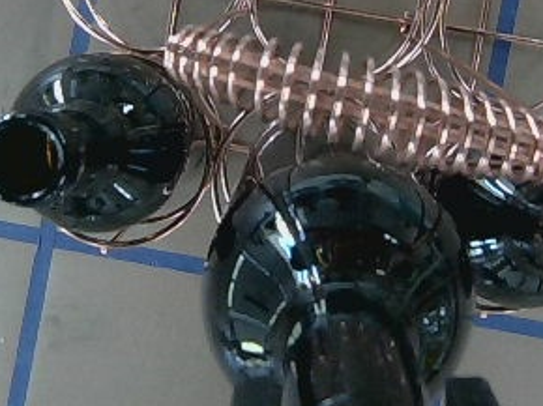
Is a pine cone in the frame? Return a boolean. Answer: false
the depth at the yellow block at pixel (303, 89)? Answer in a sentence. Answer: I can't see the yellow block here.
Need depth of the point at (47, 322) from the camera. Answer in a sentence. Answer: The camera is 519 mm from the point at (47, 322).
